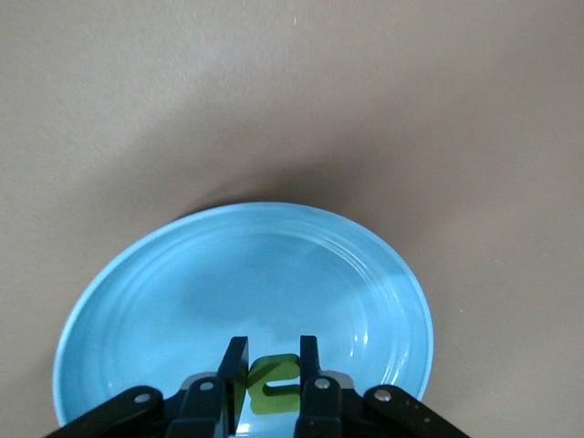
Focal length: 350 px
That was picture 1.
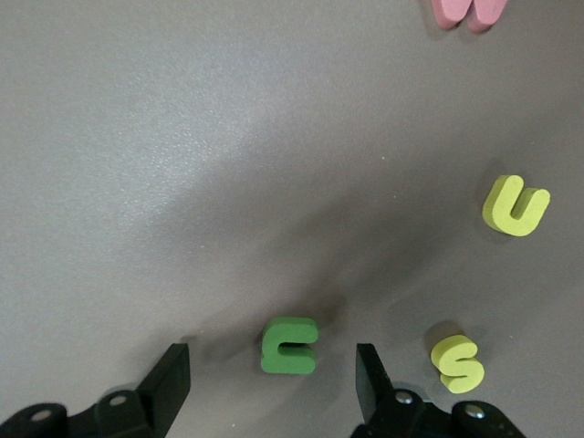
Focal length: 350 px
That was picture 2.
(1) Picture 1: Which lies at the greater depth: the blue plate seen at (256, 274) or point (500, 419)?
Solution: point (500, 419)
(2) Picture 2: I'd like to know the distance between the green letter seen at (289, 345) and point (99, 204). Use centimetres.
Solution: 10.1 centimetres
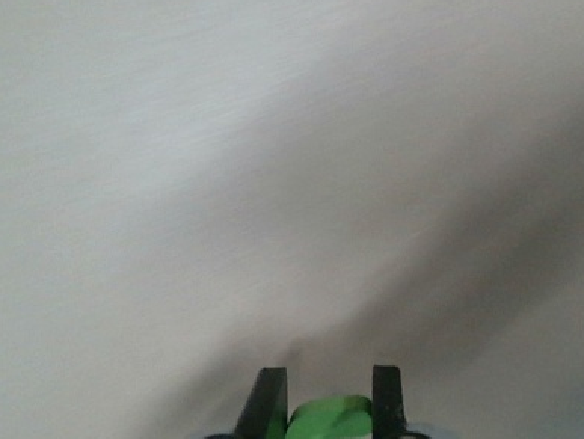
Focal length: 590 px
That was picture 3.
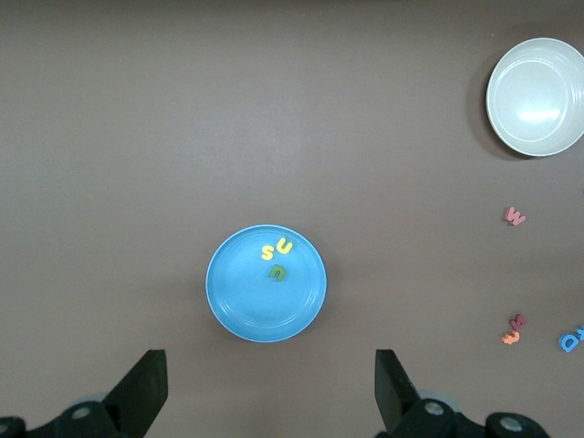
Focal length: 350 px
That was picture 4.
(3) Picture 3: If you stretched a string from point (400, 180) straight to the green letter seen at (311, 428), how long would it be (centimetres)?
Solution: 7.3 centimetres
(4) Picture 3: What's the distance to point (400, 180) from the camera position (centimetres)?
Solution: 17.2 centimetres
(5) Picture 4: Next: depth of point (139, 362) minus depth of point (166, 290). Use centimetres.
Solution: -46.0 centimetres
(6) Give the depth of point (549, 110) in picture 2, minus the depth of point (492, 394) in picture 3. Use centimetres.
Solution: -2.8 centimetres
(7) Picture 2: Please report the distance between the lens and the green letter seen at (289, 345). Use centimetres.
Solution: 15.9 centimetres
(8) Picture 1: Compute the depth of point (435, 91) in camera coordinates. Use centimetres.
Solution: 18.7 centimetres
